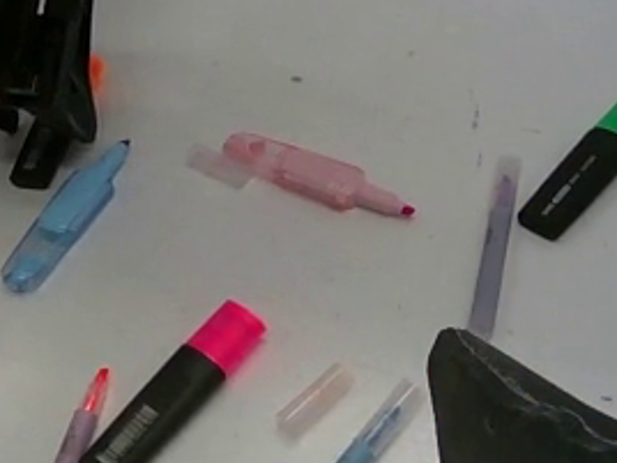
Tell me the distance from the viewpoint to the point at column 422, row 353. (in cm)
Around 43.0 cm.
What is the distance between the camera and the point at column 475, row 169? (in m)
Around 0.506 m.
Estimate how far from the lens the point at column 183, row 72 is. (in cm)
Around 57.6 cm.
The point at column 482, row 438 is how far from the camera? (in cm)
Around 12.5 cm.
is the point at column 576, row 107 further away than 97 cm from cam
No.
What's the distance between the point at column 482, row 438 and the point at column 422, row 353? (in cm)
Around 30.8 cm.
